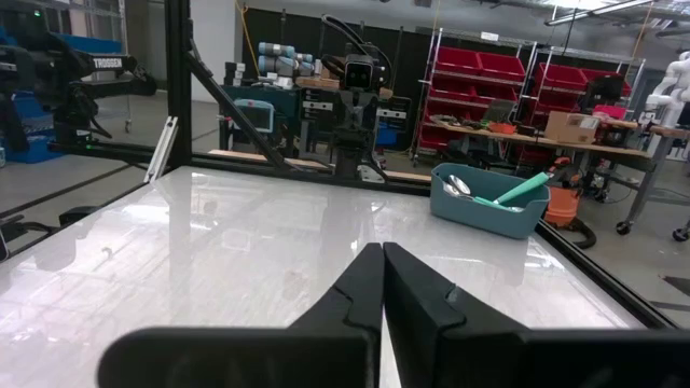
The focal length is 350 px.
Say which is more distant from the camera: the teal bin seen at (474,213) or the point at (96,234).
The teal bin seen at (474,213).
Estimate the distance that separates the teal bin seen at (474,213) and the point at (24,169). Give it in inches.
142.4in.
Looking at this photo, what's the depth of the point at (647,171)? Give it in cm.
290.3cm.
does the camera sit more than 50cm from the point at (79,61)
Yes.
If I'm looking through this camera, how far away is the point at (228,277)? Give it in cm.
37.7cm.
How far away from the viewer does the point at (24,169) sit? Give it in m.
2.810m.
